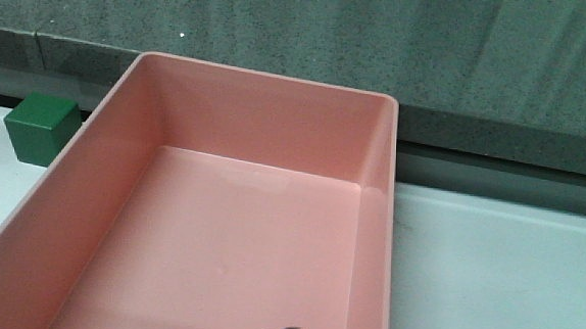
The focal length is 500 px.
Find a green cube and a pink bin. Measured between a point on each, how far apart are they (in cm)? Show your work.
Green cube: pixel (43, 123), depth ~ 46.6 cm
Pink bin: pixel (214, 212), depth ~ 47.5 cm
Gap in the image plane ~ 17.6 cm
Depth gap = 47.5 - 46.6 = 0.9 cm
Straight-line distance = sqrt(gap in the image plane**2 + depth gap**2) = sqrt(17.6**2 + 0.9**2) = 17.6 cm
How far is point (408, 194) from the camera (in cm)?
52.7
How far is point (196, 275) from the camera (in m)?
0.421
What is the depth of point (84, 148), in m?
0.381
